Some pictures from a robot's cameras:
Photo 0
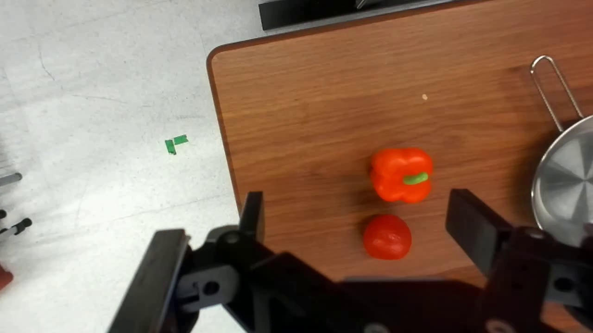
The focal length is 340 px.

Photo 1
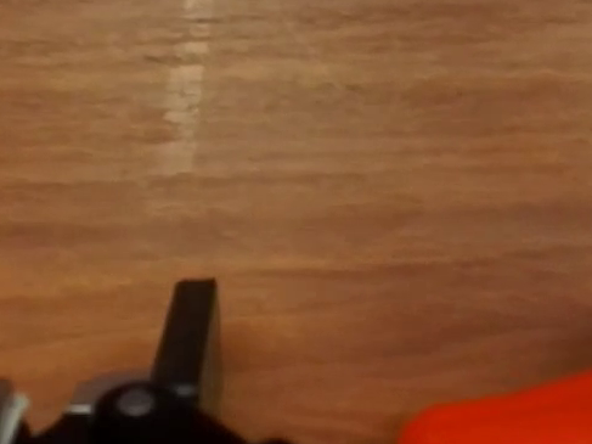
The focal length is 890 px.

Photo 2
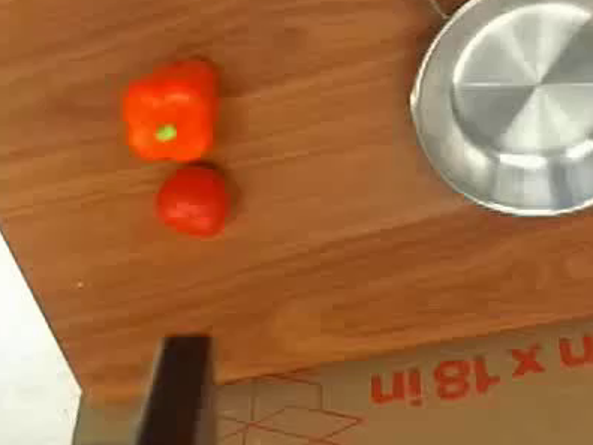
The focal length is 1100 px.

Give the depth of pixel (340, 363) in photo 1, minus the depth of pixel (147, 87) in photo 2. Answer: -37.4 centimetres.
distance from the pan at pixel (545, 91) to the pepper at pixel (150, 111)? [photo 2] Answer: 20.9 centimetres.
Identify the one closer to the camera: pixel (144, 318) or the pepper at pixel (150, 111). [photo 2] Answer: The pepper at pixel (150, 111).
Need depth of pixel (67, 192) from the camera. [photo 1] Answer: 18.7 centimetres.
